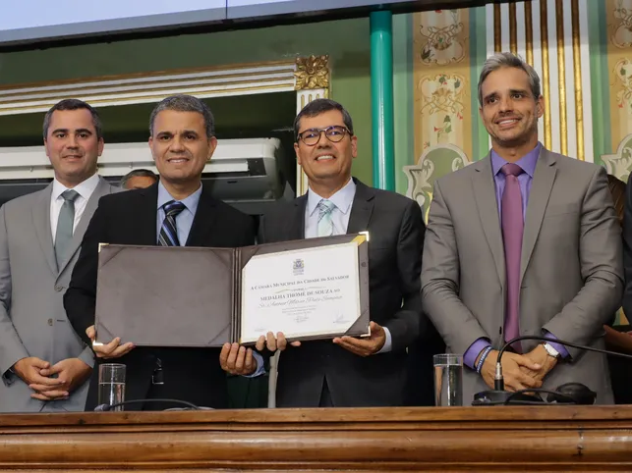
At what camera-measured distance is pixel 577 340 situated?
215 cm

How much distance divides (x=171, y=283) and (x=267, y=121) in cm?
200

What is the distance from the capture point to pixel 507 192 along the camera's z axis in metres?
2.40

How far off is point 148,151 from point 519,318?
2424 mm

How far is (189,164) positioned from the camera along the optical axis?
2.54 m

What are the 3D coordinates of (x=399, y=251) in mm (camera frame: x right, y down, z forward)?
(213, 39, 2416)

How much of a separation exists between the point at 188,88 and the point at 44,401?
1.95 meters

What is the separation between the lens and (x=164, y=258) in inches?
89.1

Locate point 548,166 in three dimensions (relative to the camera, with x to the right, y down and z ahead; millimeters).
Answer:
(583, -176, 2381)

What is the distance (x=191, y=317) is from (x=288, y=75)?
6.70 ft

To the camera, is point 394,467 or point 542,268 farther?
point 542,268

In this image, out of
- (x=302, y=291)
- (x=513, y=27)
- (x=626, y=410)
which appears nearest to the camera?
(x=626, y=410)

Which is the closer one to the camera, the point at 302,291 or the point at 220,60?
the point at 302,291

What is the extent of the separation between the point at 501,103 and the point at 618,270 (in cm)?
51

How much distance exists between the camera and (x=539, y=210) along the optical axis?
230cm

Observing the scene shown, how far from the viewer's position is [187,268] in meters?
2.23

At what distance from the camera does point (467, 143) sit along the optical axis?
148 inches

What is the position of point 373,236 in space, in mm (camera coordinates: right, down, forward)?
(145, 1, 2414)

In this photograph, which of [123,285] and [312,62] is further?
[312,62]

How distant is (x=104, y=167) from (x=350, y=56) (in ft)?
3.98

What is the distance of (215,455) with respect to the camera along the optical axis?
1.44 metres

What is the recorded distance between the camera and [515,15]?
3752 mm

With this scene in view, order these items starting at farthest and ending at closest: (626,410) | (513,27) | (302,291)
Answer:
1. (513,27)
2. (302,291)
3. (626,410)
